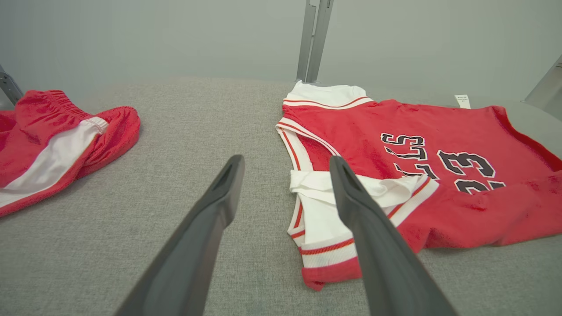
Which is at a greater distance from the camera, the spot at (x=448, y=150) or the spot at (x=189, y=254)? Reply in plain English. Out of the spot at (x=448, y=150) and the spot at (x=189, y=254), the one further from the camera is the spot at (x=448, y=150).
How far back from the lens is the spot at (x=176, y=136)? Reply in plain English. Seen from the camera, the spot at (x=176, y=136) lies at a depth of 28 centimetres.
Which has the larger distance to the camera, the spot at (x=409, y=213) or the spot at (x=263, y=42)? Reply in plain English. Of the spot at (x=409, y=213) and the spot at (x=263, y=42), the one farther from the camera is the spot at (x=263, y=42).
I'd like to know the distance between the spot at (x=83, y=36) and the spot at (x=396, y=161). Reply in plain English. The distance separating the spot at (x=83, y=36) and the spot at (x=396, y=161) is roughly 91 centimetres.
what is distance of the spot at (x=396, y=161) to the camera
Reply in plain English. Looking through the camera, the spot at (x=396, y=161) is about 27 centimetres away.
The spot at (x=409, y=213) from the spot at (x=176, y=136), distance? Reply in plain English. Measured in 3D, the distance from the spot at (x=409, y=213) to the spot at (x=176, y=136) is 28 centimetres.
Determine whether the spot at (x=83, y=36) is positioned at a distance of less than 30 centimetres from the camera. no
